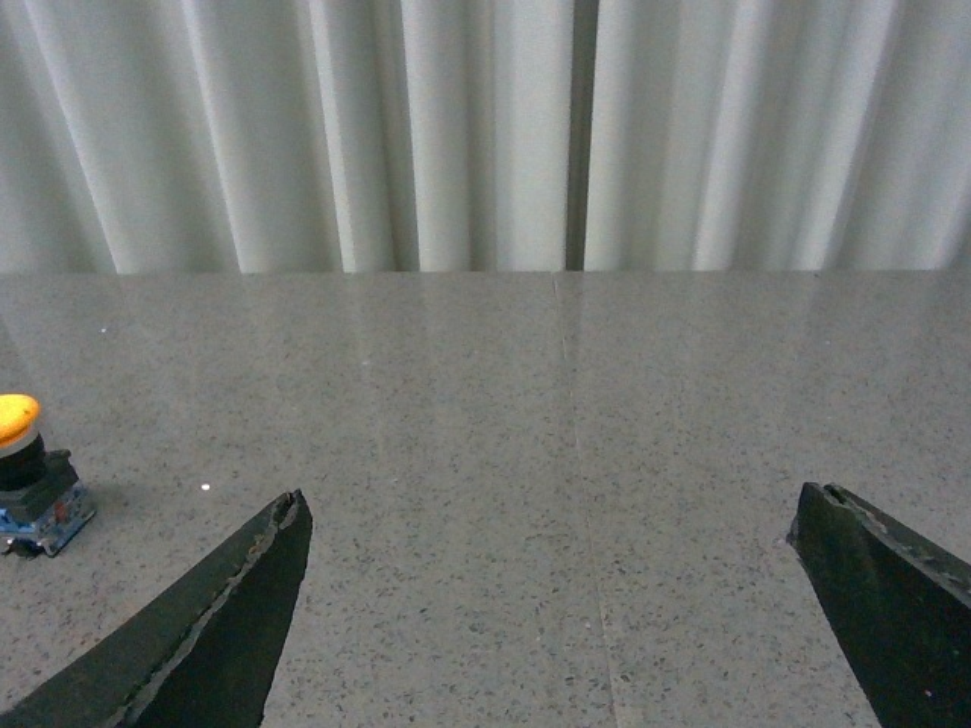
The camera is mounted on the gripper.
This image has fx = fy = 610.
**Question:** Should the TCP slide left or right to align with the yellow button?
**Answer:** left

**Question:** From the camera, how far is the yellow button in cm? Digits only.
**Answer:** 28.9

